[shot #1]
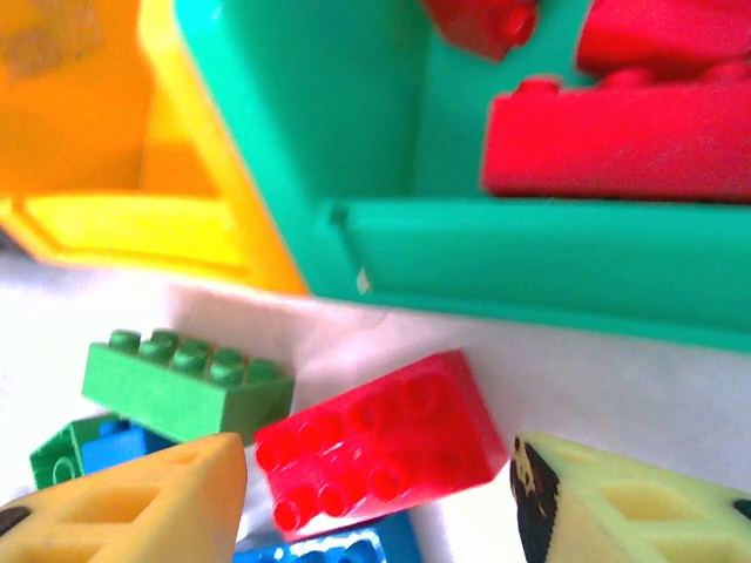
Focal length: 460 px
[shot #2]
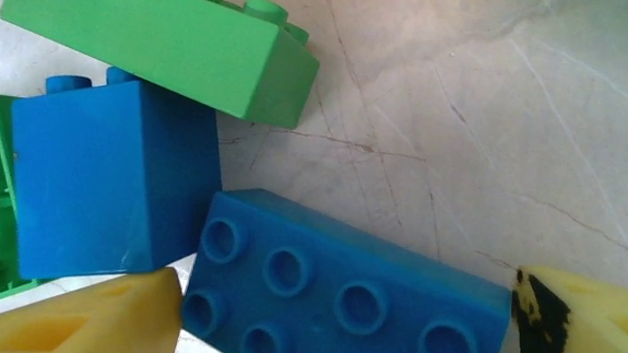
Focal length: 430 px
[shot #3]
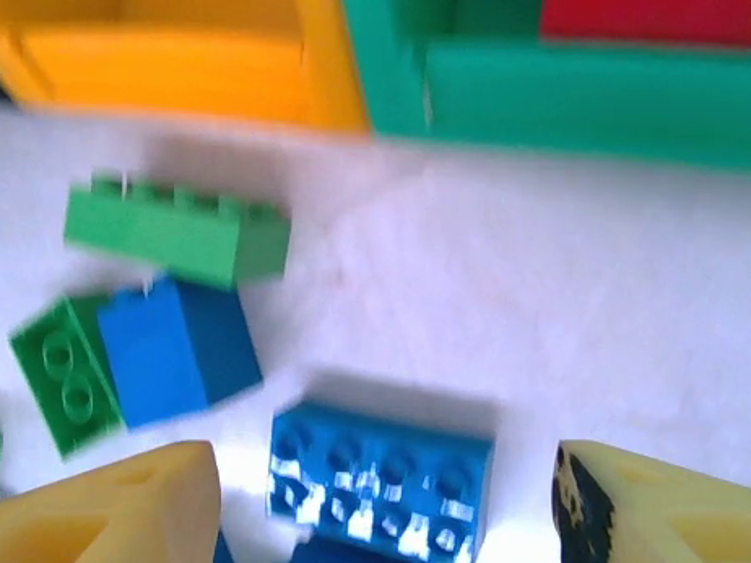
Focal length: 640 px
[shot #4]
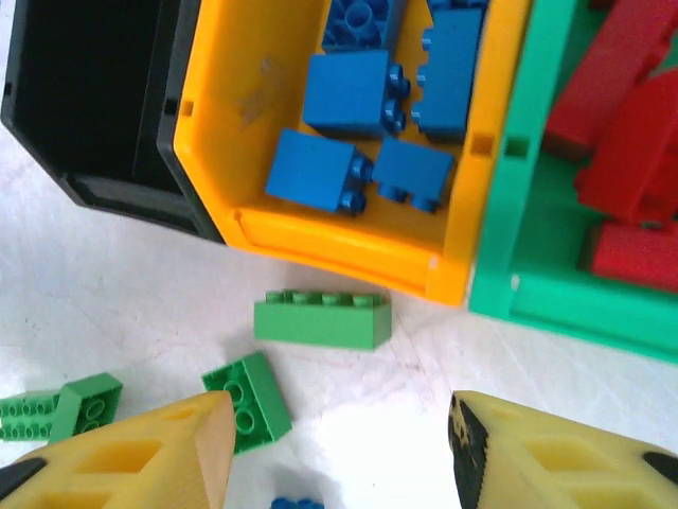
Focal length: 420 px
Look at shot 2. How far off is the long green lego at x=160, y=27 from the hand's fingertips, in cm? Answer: 6.7
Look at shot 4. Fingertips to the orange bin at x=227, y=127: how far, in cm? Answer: 13.5
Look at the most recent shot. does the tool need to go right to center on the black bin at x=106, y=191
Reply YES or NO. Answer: NO.
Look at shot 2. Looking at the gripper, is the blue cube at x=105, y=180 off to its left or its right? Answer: left
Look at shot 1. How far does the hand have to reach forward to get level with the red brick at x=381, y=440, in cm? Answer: 1.8
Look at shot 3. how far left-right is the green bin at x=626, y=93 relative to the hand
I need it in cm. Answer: 5.1 right
